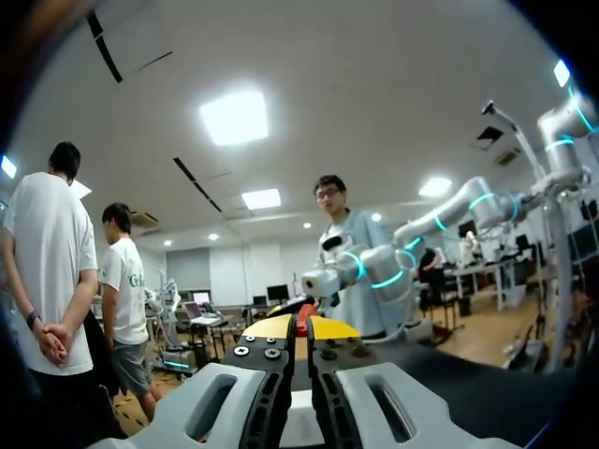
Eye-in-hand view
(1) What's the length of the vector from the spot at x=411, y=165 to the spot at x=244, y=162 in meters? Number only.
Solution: 2.61
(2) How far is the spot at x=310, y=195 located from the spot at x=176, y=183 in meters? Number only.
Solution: 2.26
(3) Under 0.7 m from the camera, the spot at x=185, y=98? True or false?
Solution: false
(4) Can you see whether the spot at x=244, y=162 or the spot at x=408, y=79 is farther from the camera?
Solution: spot at x=244, y=162
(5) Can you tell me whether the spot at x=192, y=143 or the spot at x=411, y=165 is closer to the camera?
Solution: spot at x=192, y=143
